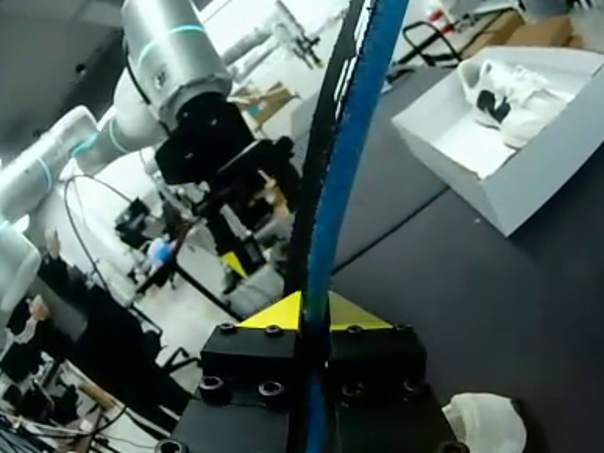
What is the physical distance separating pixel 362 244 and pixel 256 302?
1576mm

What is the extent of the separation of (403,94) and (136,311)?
2.250 meters

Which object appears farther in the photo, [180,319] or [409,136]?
[180,319]

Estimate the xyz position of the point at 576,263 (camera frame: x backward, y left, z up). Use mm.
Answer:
(-265, -293, -54)

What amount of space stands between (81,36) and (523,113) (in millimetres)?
4801

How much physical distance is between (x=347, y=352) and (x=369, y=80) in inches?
2.61

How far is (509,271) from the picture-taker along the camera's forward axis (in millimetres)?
335

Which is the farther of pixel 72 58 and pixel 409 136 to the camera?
pixel 72 58

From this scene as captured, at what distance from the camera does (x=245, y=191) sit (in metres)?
0.348

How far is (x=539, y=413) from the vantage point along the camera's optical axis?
20.1 cm

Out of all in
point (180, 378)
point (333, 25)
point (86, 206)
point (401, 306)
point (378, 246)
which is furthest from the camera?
point (86, 206)

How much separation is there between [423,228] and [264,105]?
4.004m

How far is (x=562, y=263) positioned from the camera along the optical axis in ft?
0.918

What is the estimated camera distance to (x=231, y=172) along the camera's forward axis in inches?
13.03

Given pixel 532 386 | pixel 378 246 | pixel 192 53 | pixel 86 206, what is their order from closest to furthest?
pixel 532 386
pixel 192 53
pixel 378 246
pixel 86 206

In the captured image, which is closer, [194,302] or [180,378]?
[180,378]

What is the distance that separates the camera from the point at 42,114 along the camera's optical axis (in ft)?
12.117

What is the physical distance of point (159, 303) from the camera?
4177 mm

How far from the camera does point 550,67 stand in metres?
0.406

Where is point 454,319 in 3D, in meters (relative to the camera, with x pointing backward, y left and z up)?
(-0.353, -0.178, -0.116)

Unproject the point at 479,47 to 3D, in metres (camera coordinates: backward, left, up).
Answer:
(-1.808, -1.244, 1.204)

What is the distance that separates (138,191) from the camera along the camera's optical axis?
16.503 ft

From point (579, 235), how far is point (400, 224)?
32.5cm
